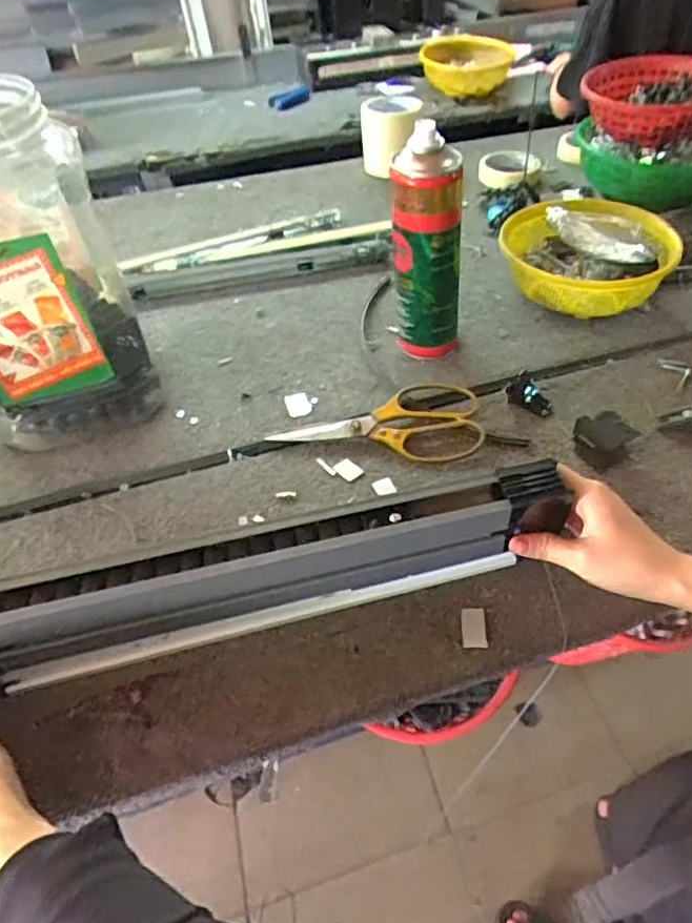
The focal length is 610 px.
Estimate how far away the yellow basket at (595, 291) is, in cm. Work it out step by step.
Edges: (505, 260), (684, 247)
Physical span parallel to the image plane: about 20.9 cm
Span in the image = sqrt((684 - 505)^2 + (260 - 247)^2) = 179 px
Distance = focal length * physical span / span in the image = 610 * 20.9 / 179 = 71.2 cm
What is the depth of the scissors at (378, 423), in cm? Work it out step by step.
Edges: (264, 439), (487, 437)
Physical span parallel to the image plane: about 21.0 cm
Span in the image = sqrt((487 - 264)^2 + (439 - 437)^2) = 223 px
Distance = focal length * physical span / span in the image = 610 * 21.0 / 223 = 57.4 cm
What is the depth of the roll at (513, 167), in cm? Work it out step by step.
Edges: (477, 169), (541, 169)
Physical span parallel to the image plane: about 10.1 cm
Span in the image = 541 - 477 = 64 px
Distance = focal length * physical span / span in the image = 610 * 10.1 / 64 = 96.3 cm
